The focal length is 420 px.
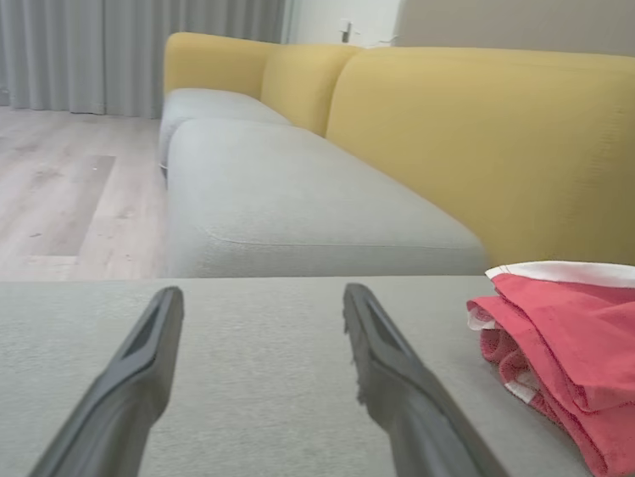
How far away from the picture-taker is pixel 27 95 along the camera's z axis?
9.942 feet

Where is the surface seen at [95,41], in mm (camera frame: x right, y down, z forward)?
(-1723, -1547, 3082)

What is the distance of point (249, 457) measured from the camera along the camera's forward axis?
23.1 cm

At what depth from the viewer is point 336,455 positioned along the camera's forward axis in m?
0.245

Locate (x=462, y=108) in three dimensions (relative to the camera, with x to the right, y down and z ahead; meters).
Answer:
(0.316, -0.286, 0.980)

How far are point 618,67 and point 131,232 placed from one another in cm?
129.5

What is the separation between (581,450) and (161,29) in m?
3.736

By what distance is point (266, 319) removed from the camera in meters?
0.370

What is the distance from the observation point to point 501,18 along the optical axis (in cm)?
133.4

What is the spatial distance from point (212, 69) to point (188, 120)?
1240mm

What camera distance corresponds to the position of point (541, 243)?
2.568ft

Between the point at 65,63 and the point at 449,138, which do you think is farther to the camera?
the point at 65,63

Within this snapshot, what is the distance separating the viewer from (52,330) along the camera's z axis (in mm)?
303

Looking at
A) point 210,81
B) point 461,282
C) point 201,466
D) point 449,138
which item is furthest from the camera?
point 210,81

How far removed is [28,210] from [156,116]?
2.319 meters

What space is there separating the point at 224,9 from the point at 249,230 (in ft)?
10.851

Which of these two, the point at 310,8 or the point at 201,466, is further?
the point at 310,8

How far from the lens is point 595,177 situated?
722 mm

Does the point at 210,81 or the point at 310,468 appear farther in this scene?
the point at 210,81

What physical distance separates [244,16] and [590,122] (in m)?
3.311

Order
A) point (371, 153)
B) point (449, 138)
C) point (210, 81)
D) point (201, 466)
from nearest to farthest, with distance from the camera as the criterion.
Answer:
1. point (201, 466)
2. point (449, 138)
3. point (371, 153)
4. point (210, 81)

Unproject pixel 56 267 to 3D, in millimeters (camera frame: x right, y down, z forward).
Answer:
(-720, 79, 1055)

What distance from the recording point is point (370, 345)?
84 millimetres
